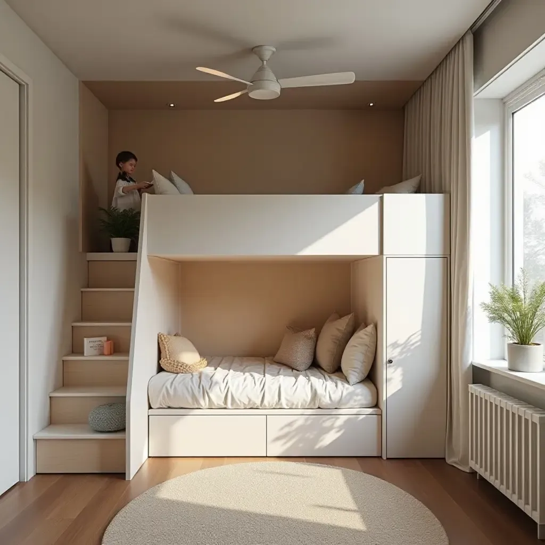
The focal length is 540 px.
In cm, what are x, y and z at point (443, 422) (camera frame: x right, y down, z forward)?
(115, 101, 366)

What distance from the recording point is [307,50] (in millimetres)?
3635

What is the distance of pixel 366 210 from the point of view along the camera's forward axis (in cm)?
367

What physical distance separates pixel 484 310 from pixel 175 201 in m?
2.10

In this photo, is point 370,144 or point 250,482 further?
point 370,144

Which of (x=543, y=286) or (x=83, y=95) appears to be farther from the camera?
(x=83, y=95)

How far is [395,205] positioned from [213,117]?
205 cm

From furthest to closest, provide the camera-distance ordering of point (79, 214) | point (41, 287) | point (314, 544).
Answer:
point (79, 214)
point (41, 287)
point (314, 544)

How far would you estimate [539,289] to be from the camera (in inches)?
115

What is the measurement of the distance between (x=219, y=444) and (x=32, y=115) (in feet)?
8.02

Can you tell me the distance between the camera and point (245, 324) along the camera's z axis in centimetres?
477

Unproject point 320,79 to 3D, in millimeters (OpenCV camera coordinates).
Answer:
(300, -1207, 3377)

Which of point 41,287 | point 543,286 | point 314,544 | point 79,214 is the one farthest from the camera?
point 79,214

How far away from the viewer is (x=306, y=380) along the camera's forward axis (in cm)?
378

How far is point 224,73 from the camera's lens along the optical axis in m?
3.82

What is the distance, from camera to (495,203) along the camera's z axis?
354 centimetres

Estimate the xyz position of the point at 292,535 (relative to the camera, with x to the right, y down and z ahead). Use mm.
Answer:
(92, 1217, 2508)

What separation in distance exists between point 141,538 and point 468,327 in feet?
7.36

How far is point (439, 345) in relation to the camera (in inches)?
145

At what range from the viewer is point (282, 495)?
2.96m

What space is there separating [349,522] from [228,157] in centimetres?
329

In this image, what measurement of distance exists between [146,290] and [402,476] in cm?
203

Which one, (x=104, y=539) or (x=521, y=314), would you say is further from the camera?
(x=521, y=314)
